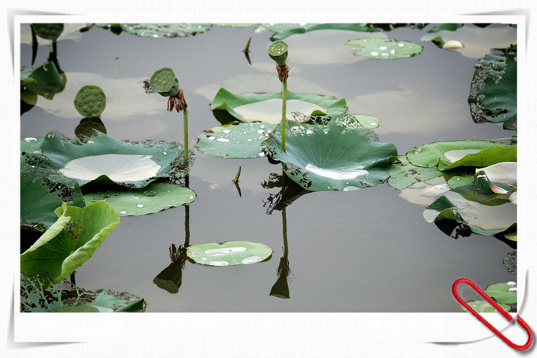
Determine the physical width of the lotus seed pod @ (90, 101).
It's about 0.09m across.
What's the camera's distance to the lotus seed pod @ (90, 101)?
It's about 2.36m away.
